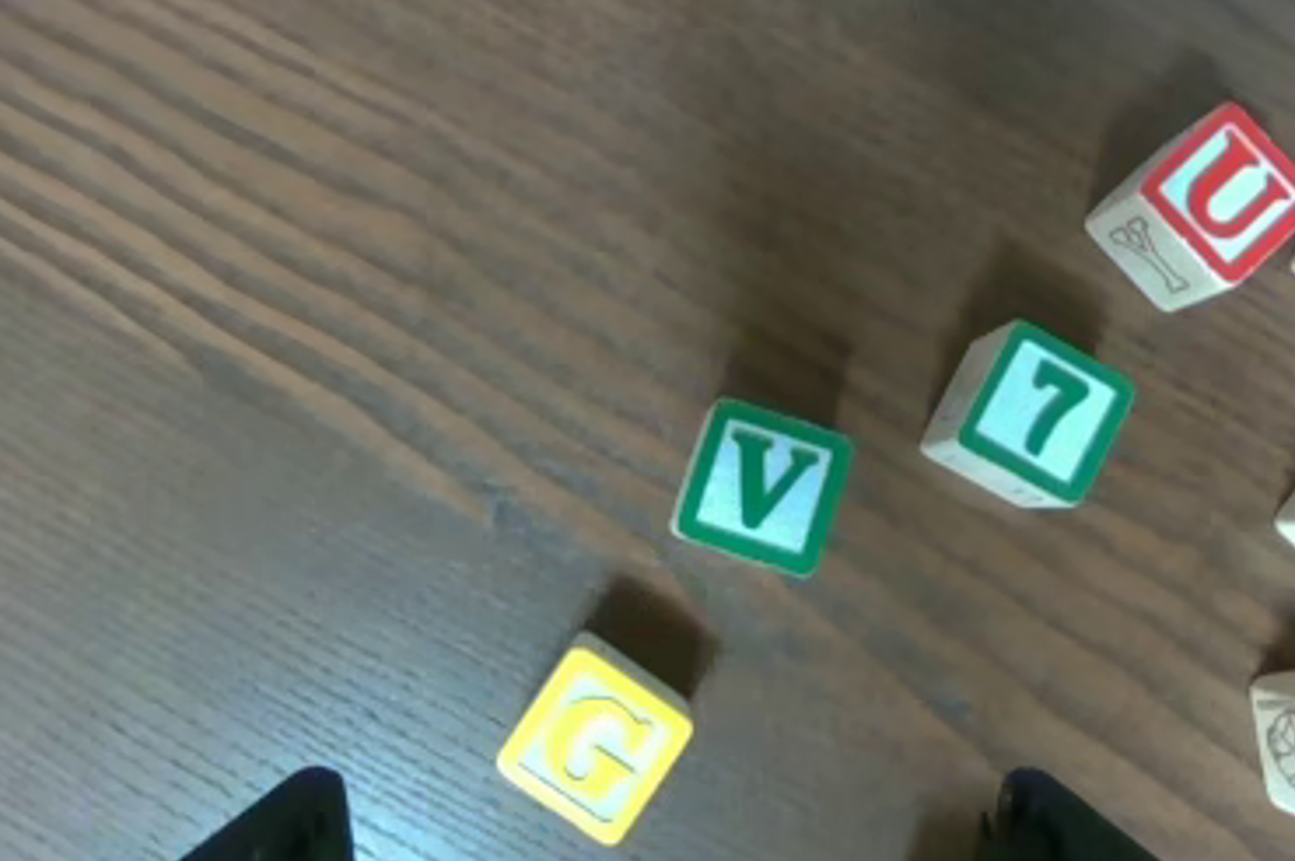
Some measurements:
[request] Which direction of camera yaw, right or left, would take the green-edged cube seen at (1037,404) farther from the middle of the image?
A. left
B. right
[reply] A. left
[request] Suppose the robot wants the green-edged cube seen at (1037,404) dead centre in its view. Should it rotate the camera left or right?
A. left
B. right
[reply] B. right
